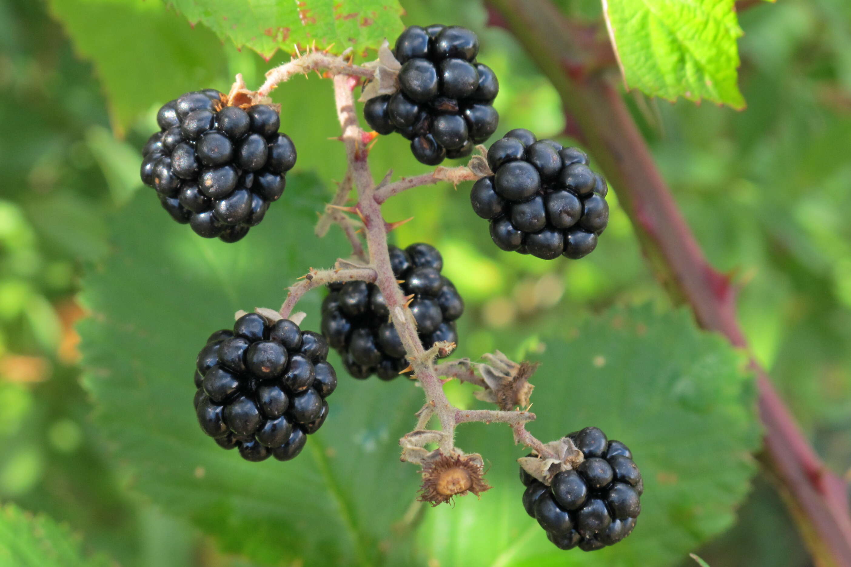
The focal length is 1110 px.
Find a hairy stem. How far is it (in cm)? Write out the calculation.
Position in the image: (381, 249)
Edges: (303, 55), (453, 446)
Apparent size = sqrt((453 - 303)^2 + (446 - 55)^2) = 419 px
Actual size ≈ 5.5 cm
Depth = focal length * actual size / apparent size = 1110 * 5.5 / 419 = 14.6 cm
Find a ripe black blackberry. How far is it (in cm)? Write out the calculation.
Position in the image: (216, 163)
Edges: (156, 121), (272, 201)
Apparent size = sqrt((272 - 156)^2 + (201 - 121)^2) = 141 px
Actual size ≈ 1.8 cm
Depth = focal length * actual size / apparent size = 1110 * 1.8 / 141 = 14.2 cm
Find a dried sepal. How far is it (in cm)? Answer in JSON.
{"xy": [451, 476], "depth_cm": 13.5}
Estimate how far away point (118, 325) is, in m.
0.192
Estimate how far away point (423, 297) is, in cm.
15.2
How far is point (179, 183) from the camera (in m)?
0.145
